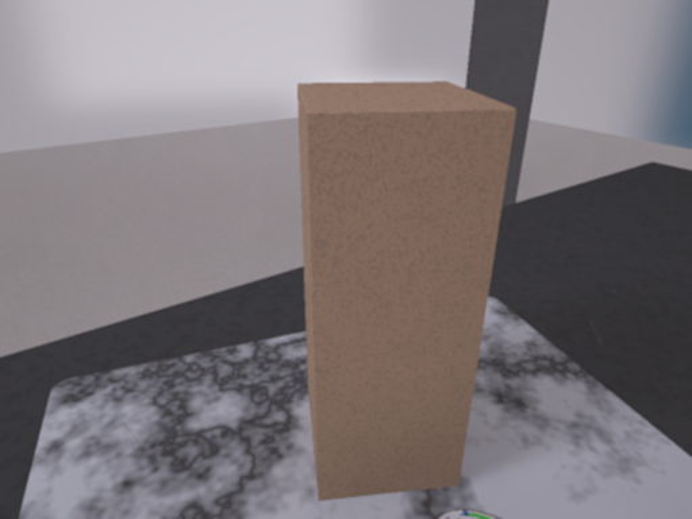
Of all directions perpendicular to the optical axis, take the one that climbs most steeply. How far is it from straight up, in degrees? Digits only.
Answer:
26
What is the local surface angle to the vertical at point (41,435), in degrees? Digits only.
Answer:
85
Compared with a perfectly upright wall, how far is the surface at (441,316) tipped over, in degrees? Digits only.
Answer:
0
